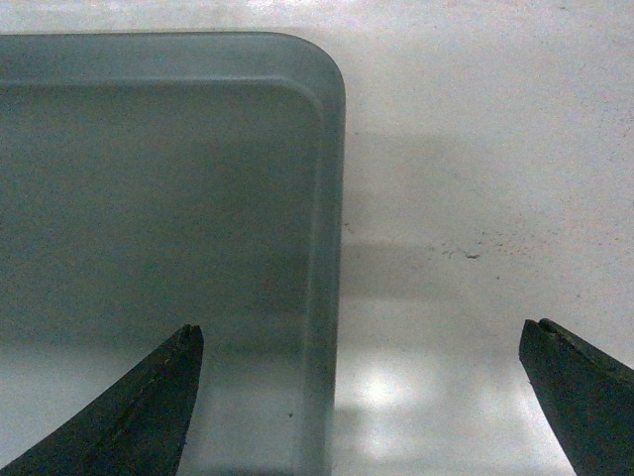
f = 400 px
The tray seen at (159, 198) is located 93 millimetres from the end effector's fingertips.
